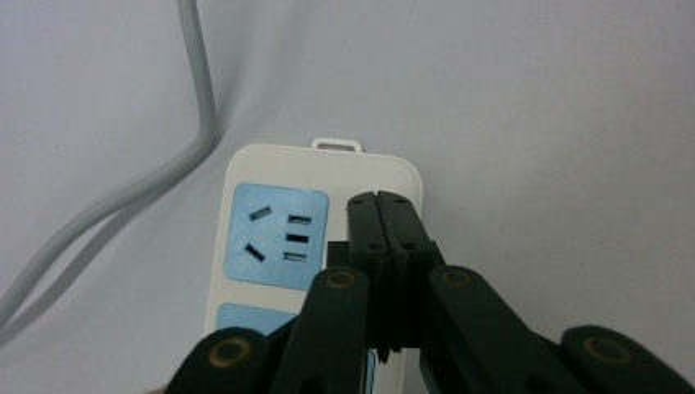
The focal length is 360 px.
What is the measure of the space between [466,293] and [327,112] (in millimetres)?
108

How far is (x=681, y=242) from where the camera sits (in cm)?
13.4

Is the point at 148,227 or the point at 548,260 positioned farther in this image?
the point at 148,227

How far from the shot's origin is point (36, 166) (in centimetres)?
17.0

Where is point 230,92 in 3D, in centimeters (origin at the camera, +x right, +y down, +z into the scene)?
(-5.3, -4.7, 16.0)

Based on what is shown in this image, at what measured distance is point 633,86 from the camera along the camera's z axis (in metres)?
0.140

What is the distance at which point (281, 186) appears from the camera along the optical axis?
0.407ft

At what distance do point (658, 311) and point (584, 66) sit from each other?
99 mm

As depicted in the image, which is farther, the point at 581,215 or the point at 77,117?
the point at 77,117

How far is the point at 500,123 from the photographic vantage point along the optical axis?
0.145 m

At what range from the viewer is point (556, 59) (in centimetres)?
14.4

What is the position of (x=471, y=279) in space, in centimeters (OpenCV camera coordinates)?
(2.5, 1.6, 7.1)

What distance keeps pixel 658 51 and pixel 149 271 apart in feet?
0.759

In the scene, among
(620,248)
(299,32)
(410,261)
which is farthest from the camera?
(299,32)

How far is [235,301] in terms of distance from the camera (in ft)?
0.402

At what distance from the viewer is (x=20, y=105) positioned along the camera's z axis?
17.3 cm

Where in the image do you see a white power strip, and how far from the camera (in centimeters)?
(328, 168), 12.3 centimeters

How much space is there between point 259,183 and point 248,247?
2.3 centimetres
